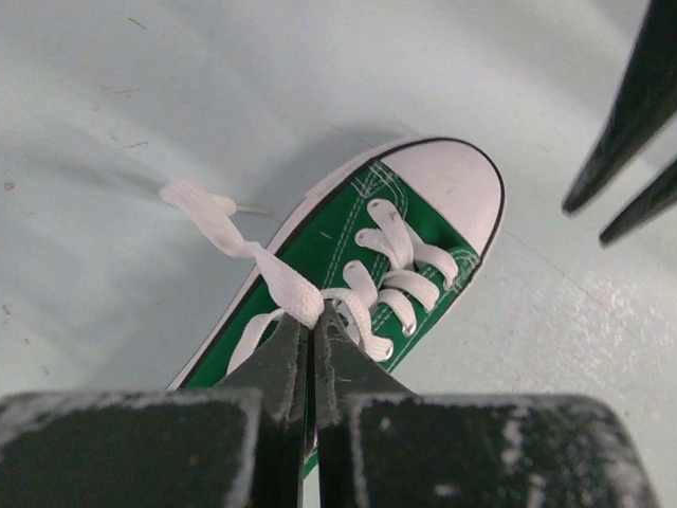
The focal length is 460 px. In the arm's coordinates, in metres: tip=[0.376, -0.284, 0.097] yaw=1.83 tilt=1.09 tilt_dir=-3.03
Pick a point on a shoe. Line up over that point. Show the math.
Shoe: pixel (378, 248)
Going straight down, the gripper lands at: (269, 320)
Error right in the picture ≈ 0.039 m
Error up in the picture ≈ 0.030 m
Picture right, in the arm's axes = (cos(yaw), sin(yaw)) = (cos(1.83), sin(1.83)) = (-0.256, 0.967)
Picture up, in the arm's axes = (-sin(yaw), cos(yaw)) = (-0.967, -0.256)
Move = error right × picture right + error up × picture up = 0.039 × (-0.256, 0.967) + 0.030 × (-0.967, -0.256) = (-0.039, 0.030) m
New position = tip + move = (0.376, -0.284) + (-0.039, 0.030) = (0.337, -0.254) m
Length of the move = √((-0.039)² + 0.030²) = 0.049 m
Already lined up (within 0.02 m)? 0.049 ≥ 0.02, so no
